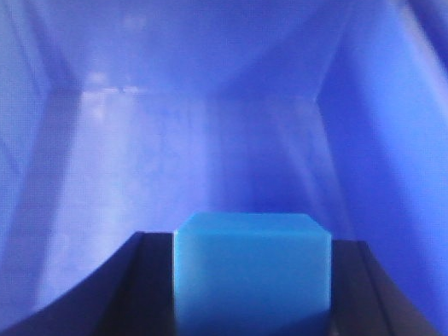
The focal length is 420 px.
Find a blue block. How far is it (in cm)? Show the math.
Location: (253, 271)
Endpoints: (174, 298), (329, 298)
Apparent size = 329 - 174 = 155 px
Actual size ≈ 3.2 cm
Depth = focal length * actual size / apparent size = 420 * 3.2 / 155 = 8.7 cm
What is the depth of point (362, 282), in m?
0.091
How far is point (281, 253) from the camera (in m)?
0.087
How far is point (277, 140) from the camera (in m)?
0.474
